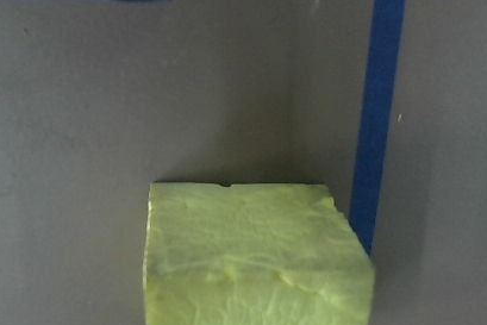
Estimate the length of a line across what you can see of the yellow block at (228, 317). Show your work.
Actual size ~ 5.8 cm
Endpoints: (145, 317), (368, 317)
Apparent size = 368 - 145 = 223 px
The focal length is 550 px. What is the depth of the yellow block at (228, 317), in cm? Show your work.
Depth = focal length * actual size / apparent size = 550 * 5.8 / 223 = 14.3 cm
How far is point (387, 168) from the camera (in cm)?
19.8
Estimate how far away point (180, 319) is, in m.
0.143
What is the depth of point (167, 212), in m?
0.173
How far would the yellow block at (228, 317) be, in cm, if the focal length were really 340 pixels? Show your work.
Depth = focal length * actual size / apparent size = 340 * 5.8 / 223 = 8.8 cm
